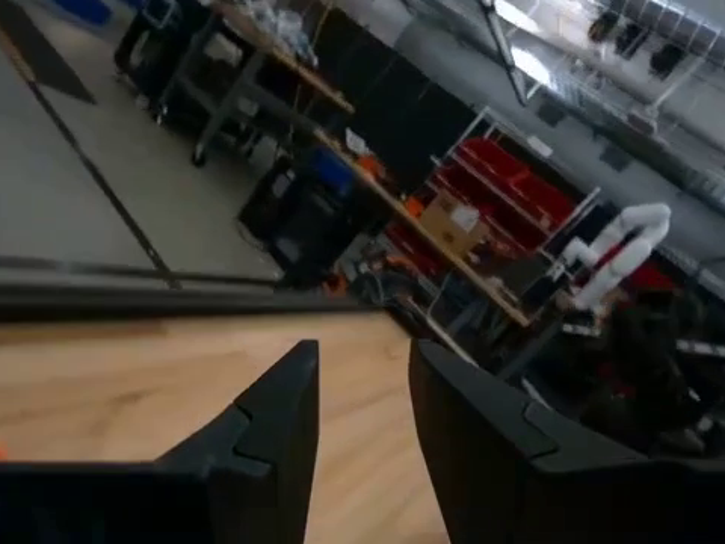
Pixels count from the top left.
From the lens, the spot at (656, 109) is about 12.9ft away.
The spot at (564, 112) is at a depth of 15.3ft.
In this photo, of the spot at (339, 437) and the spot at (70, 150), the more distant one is the spot at (70, 150).
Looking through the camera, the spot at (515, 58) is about 15.5ft away.
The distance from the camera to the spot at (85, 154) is 8.1ft.
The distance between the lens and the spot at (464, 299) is 11.1ft.
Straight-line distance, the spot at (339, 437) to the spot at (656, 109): 14.4ft.
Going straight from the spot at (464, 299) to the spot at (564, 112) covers 7.9ft.
